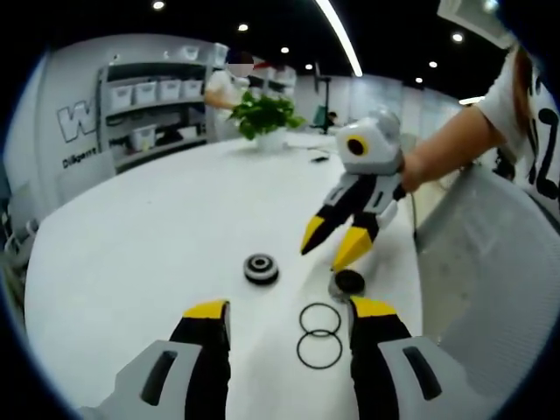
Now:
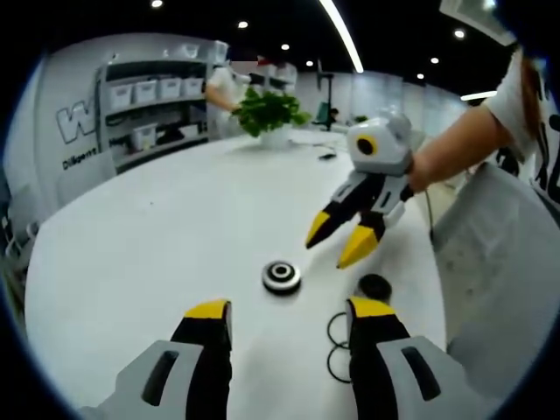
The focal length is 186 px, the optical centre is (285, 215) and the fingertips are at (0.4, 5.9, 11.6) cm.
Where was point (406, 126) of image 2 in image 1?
[396, 125]
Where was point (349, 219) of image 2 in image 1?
[343, 222]
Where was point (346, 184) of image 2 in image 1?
[339, 186]
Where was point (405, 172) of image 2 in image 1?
[396, 171]
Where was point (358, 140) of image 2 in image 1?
[348, 141]
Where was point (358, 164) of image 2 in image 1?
[349, 165]
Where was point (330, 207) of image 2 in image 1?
[323, 211]
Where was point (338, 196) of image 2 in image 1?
[330, 199]
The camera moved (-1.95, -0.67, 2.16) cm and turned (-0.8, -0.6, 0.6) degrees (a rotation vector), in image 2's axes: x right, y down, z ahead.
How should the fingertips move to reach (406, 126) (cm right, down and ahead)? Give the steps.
In image 1: (396, 125)
Lens distortion: too large to triangulate
Estimated depth ≈ 16.7 cm
Right of the camera ≈ 14.1 cm
Down from the camera ≈ -10.4 cm
Offset = (right, down, depth) - fingertips = (14.1, -10.4, 16.7) - (0.4, 5.9, 11.6) = (13.7, -16.3, 5.1) cm
Between the fingers? no
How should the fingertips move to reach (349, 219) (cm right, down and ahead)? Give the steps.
In image 1: (343, 222)
Lens distortion: too large to triangulate
Estimated depth ≈ 23.7 cm
Right of the camera ≈ 8.4 cm
Down from the camera ≈ 0.5 cm
Offset = (right, down, depth) - fingertips = (8.4, 0.5, 23.7) - (0.4, 5.9, 11.6) = (8.0, -5.4, 12.1) cm
Between the fingers? no
